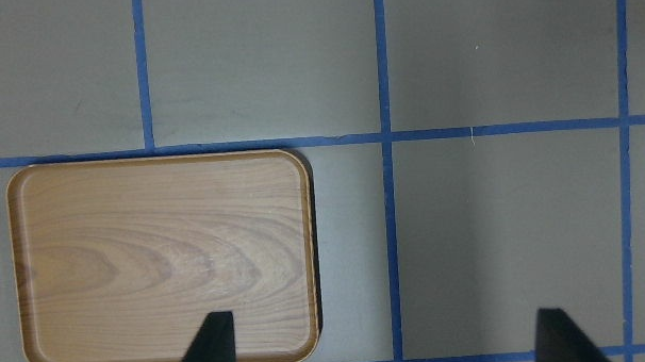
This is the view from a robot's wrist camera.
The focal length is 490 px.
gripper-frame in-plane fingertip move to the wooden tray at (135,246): 9.0 in to the left, 3.4 in down.
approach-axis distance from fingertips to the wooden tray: 13.6 in.
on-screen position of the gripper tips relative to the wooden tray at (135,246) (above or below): Below.
